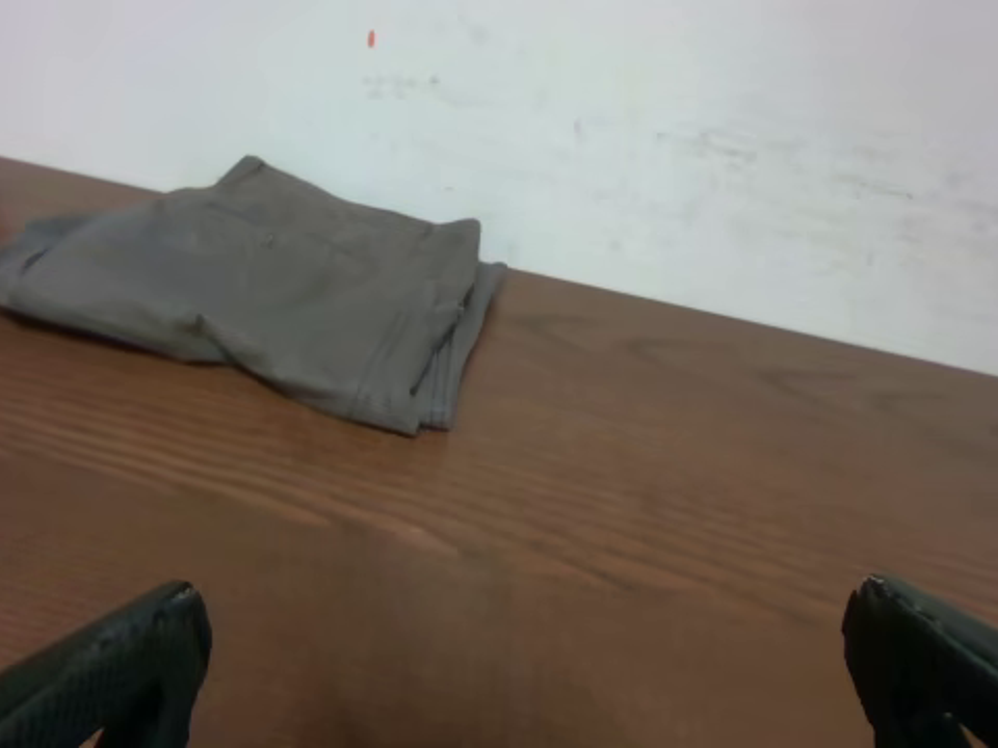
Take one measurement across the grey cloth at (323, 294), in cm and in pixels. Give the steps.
Physical size ≈ 27.3 cm
Endpoints: (59, 218), (474, 338)
Size in the image = √((474 - 59)² + (338 - 218)²) = 432 px
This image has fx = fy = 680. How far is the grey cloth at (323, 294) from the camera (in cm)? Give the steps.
Distance = focal length × physical size / size in the image = 680 × 27.3 / 432 = 43.0 cm
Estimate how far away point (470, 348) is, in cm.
44.9
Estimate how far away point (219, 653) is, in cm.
25.4
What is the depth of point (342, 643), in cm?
26.8
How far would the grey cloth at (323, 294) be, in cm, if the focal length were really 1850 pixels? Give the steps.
Distance = focal length × physical size / size in the image = 1850 × 27.3 / 432 = 116.9 cm
